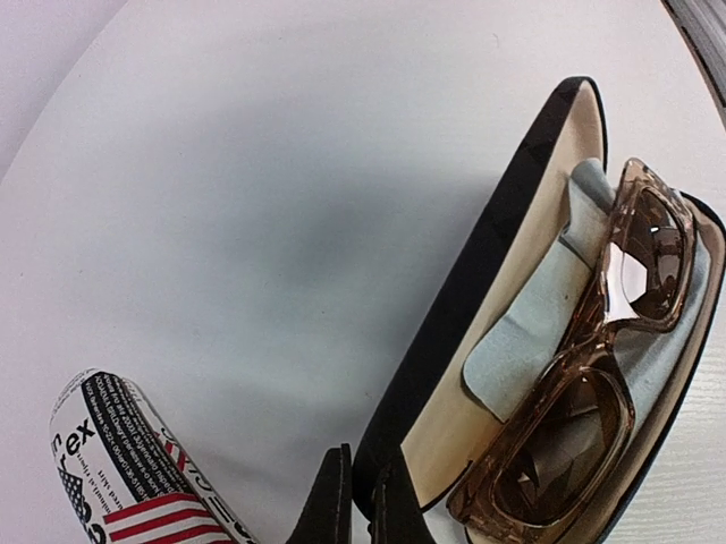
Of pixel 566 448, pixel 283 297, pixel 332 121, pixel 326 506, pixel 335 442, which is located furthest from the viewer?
pixel 332 121

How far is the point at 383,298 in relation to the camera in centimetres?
16.4

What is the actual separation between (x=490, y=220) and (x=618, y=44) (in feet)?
0.72

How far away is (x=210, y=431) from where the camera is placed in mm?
160

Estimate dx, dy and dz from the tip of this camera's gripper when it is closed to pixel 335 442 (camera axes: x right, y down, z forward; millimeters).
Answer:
(-7, 19, 53)

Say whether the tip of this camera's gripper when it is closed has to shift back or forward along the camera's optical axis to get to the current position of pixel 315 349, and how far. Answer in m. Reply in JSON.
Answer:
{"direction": "forward", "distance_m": 0.070}

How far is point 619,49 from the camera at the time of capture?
0.18 meters

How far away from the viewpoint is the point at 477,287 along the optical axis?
8.5 cm

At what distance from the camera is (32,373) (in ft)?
0.68

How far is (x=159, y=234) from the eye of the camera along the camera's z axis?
0.21m

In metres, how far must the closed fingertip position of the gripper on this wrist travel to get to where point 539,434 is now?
0.05

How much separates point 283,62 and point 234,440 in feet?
0.80

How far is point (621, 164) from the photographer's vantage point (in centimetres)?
15.7

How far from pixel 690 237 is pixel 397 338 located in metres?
0.12

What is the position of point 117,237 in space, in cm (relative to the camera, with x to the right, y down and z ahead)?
(-15.8, -1.9, 22.7)

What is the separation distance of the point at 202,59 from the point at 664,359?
365mm

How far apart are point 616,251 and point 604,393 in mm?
46

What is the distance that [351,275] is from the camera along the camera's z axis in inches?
6.77

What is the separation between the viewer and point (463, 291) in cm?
8.6

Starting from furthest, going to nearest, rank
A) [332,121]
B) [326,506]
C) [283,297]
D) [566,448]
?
1. [332,121]
2. [283,297]
3. [566,448]
4. [326,506]

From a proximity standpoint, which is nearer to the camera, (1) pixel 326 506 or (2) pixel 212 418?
(1) pixel 326 506

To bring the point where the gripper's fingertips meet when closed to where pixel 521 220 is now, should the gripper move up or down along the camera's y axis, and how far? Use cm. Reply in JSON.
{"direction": "up", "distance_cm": 6.4}

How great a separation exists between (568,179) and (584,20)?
18.7 cm

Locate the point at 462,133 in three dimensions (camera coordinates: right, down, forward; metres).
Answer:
(0.057, -0.068, 0.187)

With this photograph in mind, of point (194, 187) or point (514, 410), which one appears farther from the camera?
point (194, 187)

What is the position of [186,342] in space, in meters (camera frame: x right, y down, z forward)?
(-0.084, 0.039, 0.181)

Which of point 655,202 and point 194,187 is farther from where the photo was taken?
point 194,187
